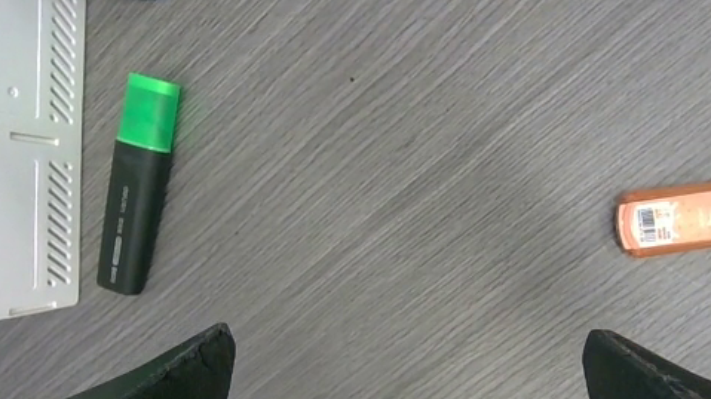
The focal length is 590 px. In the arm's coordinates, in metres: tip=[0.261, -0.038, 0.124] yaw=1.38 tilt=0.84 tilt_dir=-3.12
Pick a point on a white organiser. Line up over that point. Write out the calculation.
White organiser: pixel (18, 5)
Going straight down, the gripper lands at: (477, 290)
Offset right in the image ≈ -0.195 m
Offset up in the image ≈ 0.125 m
Image right, in the arm's axes = (cos(yaw), sin(yaw)) = (cos(1.38), sin(1.38)) = (0.190, 0.982)
Image up, in the arm's axes = (-sin(yaw), cos(yaw)) = (-0.982, 0.190)
Move = offset right × image right + offset up × image up = -0.195 × (0.190, 0.982) + 0.125 × (-0.982, 0.190) = (-0.160, -0.168) m
Goal = tip + move = (0.261, -0.038) + (-0.160, -0.168) = (0.101, -0.206) m
Length of the move = √((-0.160)² + (-0.168)²) = 0.232 m
Lined up before the move (within 0.02 m)? 0.232 ≥ 0.02, so no
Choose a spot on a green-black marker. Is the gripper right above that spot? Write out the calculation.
Green-black marker: pixel (150, 109)
Going straight down, the gripper lands at: (477, 290)
Offset right in the image ≈ -0.148 m
Offset up in the image ≈ 0.082 m
Image right, in the arm's axes = (cos(yaw), sin(yaw)) = (cos(1.38), sin(1.38)) = (0.190, 0.982)
Image up, in the arm's axes = (-sin(yaw), cos(yaw)) = (-0.982, 0.190)
Move = offset right × image right + offset up × image up = -0.148 × (0.190, 0.982) + 0.082 × (-0.982, 0.190) = (-0.109, -0.130) m
Goal = tip + move = (0.261, -0.038) + (-0.109, -0.130) = (0.152, -0.168) m
Length of the move = √((-0.109)² + (-0.130)²) = 0.170 m
Lined up (within 0.02 m)? 0.170 ≥ 0.02, so no
